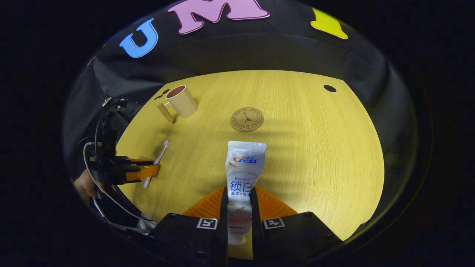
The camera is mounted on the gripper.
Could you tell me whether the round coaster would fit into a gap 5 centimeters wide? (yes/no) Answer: No.
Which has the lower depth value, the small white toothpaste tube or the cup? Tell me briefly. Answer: That would be the small white toothpaste tube.
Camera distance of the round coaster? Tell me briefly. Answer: Depth: 33 centimeters.
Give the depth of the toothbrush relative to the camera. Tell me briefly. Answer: 32 centimeters, roughly.
